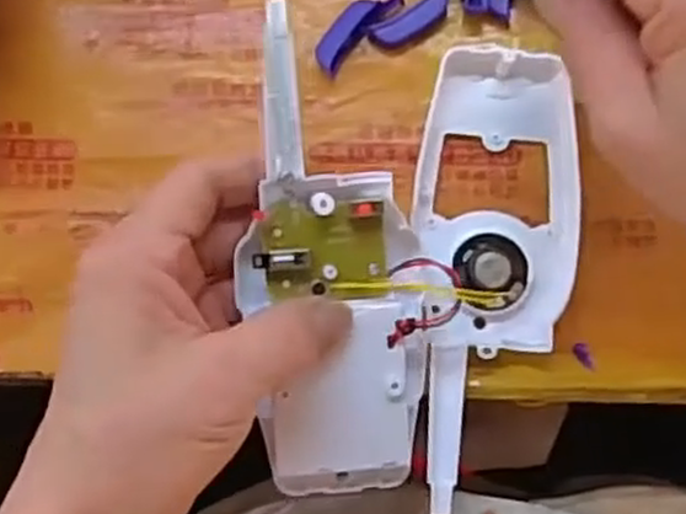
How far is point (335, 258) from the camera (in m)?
0.311
